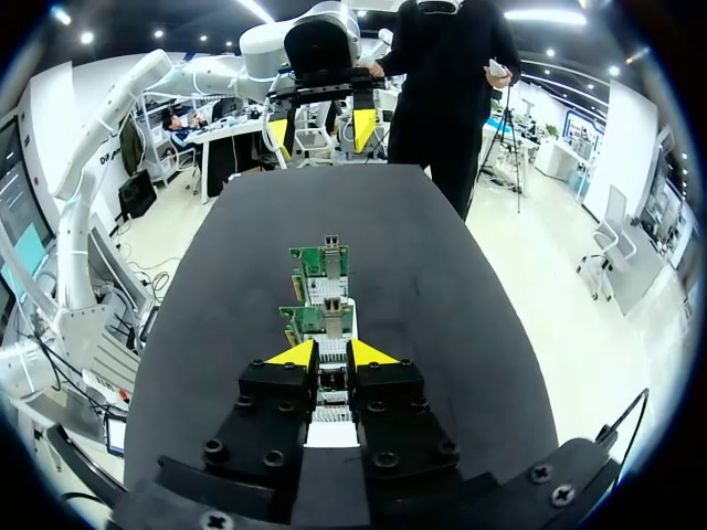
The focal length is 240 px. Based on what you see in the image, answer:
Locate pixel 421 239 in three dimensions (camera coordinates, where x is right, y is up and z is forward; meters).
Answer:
(0.169, 0.040, 0.470)

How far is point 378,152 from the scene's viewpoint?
2448 millimetres

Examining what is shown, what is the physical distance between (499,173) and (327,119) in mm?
2380

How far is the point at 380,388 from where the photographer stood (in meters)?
0.07

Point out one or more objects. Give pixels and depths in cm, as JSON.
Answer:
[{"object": "metal network port", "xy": [329, 315], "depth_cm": 17.9}]

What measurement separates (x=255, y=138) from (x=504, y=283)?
2.65 meters

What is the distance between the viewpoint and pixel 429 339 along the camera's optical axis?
311 mm

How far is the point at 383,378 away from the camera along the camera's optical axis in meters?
0.08

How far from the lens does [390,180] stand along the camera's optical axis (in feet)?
2.15

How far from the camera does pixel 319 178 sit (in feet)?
2.23

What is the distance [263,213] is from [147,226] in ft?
8.13

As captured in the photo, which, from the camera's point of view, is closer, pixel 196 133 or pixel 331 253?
pixel 331 253

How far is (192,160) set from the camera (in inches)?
88.78

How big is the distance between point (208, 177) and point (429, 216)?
2.40 m

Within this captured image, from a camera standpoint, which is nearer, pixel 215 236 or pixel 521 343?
pixel 521 343

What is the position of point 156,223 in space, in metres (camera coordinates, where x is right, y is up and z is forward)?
(-2.072, 0.390, 2.007)

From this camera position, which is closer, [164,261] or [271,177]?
[271,177]

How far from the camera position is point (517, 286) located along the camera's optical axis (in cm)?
128.7
